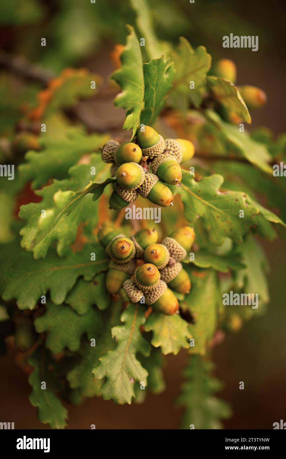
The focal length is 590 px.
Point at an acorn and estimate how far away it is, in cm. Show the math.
Position in the image: (162, 299)
Edge pixels: (151, 290), (176, 311)
Span in pixels = √((176 − 151)² + (311 − 290)²) = 33 px
Real span ≈ 1.8 cm
Depth = focal length × real span / span in pixels = 590 × 1.8 / 33 = 32.2 cm
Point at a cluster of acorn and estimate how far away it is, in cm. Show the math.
Position in the image: (147, 265)
Edge pixels: (97, 236), (189, 288)
Span in pixels = √((189 − 97)² + (288 − 236)²) = 106 px
Real span ≈ 5.8 cm
Depth = focal length × real span / span in pixels = 590 × 5.8 / 106 = 32.3 cm
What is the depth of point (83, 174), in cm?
36.2
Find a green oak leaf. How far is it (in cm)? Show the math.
Position in the image: (130, 82)
Edge pixels: (130, 26), (133, 135)
Span in pixels = √((133 − 130)² + (135 − 26)²) = 109 px
Real span ≈ 5.7 cm
Depth = focal length × real span / span in pixels = 590 × 5.7 / 109 = 30.9 cm
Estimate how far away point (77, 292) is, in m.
0.338
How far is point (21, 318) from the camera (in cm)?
35.6
